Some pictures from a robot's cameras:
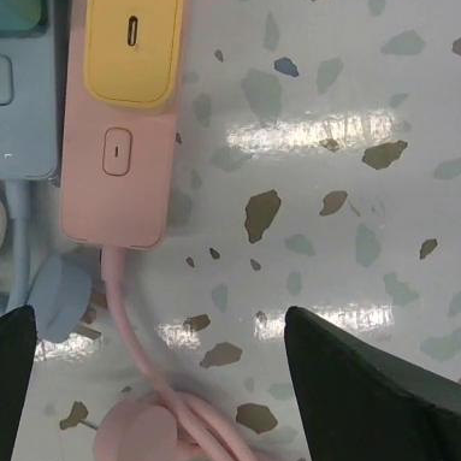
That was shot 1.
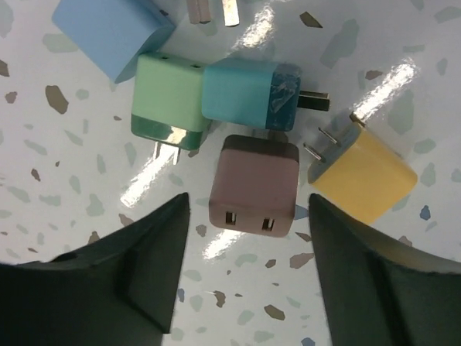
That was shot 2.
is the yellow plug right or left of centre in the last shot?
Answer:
right
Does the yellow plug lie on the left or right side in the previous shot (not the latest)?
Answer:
left
